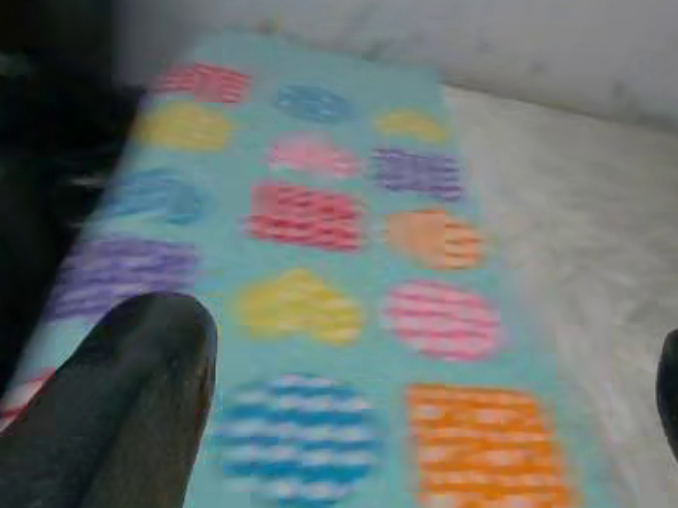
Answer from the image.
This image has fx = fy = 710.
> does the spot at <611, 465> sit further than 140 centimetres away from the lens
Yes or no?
no
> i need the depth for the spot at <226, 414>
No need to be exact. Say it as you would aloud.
fifty-five centimetres
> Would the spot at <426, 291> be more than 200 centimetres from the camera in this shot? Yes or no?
no
